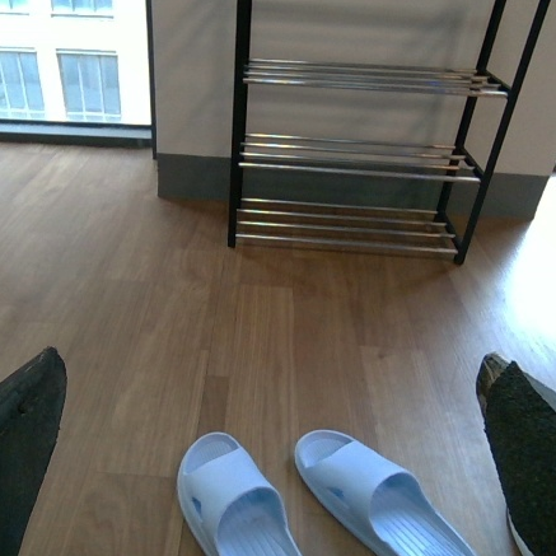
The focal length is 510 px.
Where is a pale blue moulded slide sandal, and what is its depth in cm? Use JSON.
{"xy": [372, 494], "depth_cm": 56.2}
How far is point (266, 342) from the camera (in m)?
0.843
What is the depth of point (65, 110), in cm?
182.4
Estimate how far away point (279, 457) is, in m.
0.667
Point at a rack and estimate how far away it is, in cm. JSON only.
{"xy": [262, 220], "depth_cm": 120.2}
